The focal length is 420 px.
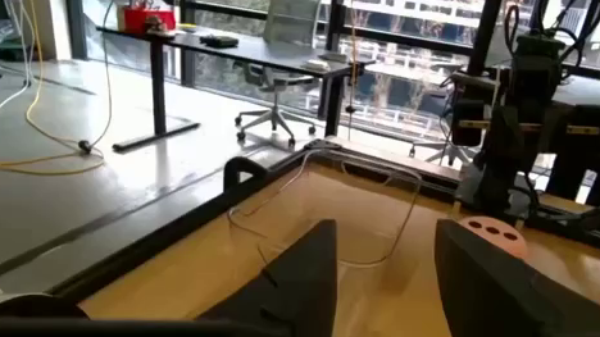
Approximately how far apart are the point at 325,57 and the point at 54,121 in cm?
217.3

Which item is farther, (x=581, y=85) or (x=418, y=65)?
(x=418, y=65)

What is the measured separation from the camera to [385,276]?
538 millimetres

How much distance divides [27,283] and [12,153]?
137.2cm

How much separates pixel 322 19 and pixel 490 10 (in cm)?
252.9

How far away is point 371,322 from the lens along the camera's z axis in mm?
463

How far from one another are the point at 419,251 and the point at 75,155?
2754 millimetres

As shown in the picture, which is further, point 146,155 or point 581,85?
point 146,155

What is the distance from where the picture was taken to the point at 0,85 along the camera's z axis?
3.934m

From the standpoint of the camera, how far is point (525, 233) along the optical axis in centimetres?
65.7

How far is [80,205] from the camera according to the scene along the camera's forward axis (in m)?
2.289

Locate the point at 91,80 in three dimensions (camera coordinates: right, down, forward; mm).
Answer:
(-2055, -882, 4340)

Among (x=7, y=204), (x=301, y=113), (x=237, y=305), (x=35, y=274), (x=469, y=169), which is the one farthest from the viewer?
(x=301, y=113)

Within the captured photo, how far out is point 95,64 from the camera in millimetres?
4847

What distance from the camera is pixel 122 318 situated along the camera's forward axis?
17.59 inches

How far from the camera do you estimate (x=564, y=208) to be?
0.711m

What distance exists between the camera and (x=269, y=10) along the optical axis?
9.689 ft

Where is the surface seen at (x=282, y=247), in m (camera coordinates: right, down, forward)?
(-0.022, 0.110, 0.581)

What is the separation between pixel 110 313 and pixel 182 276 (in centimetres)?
8.6

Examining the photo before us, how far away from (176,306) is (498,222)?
408 millimetres

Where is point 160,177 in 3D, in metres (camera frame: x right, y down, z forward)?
(-0.846, 0.055, 2.659)

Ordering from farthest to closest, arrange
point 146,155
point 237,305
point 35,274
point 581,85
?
point 146,155, point 35,274, point 581,85, point 237,305

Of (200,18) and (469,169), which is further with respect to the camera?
(200,18)
